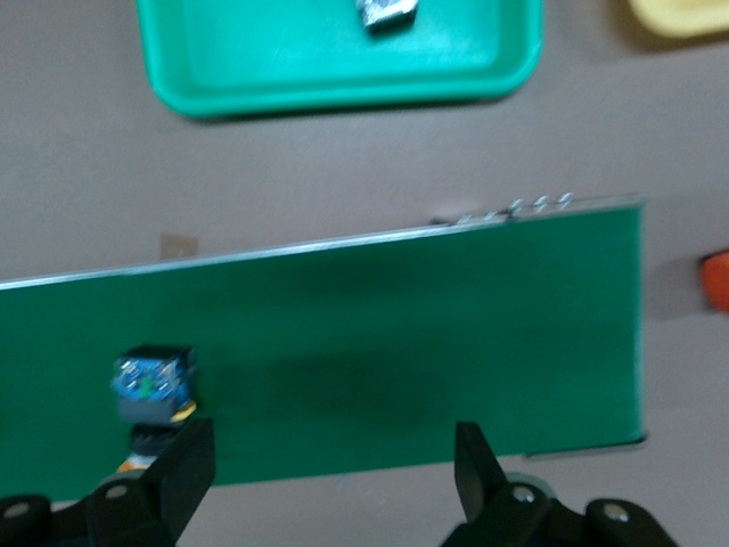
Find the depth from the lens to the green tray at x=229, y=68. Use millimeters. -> 302 millimeters
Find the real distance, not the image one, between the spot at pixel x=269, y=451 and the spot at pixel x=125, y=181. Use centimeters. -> 21.8 centimeters
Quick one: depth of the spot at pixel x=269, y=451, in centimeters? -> 28.2 centimeters
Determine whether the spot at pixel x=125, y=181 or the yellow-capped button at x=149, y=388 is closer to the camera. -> The yellow-capped button at x=149, y=388
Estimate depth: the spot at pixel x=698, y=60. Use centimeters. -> 29.5 centimeters
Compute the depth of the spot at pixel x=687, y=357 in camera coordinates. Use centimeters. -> 33.8 centimeters
